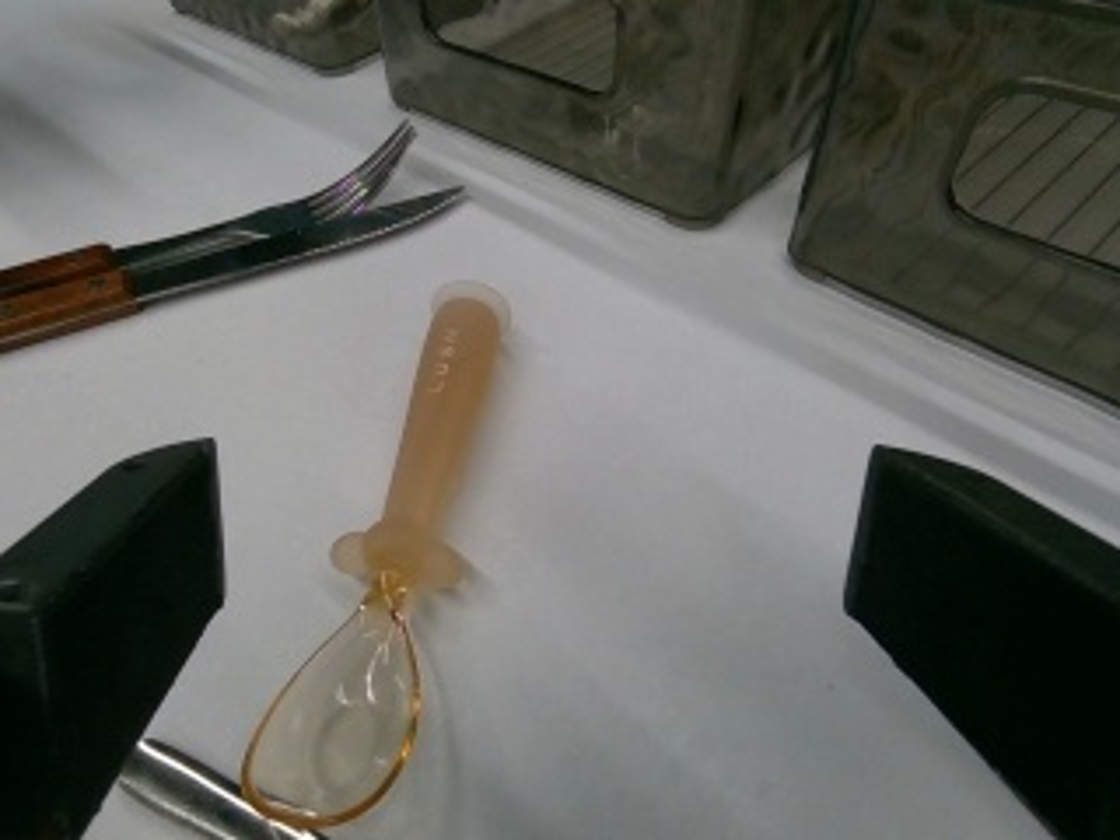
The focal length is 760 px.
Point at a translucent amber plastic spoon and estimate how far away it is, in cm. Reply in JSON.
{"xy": [337, 729], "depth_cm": 13.7}
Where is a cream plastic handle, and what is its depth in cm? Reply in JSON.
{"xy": [404, 547], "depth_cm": 15.3}
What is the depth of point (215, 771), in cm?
13.5
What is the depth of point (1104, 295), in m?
0.155
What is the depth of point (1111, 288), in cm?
15.4
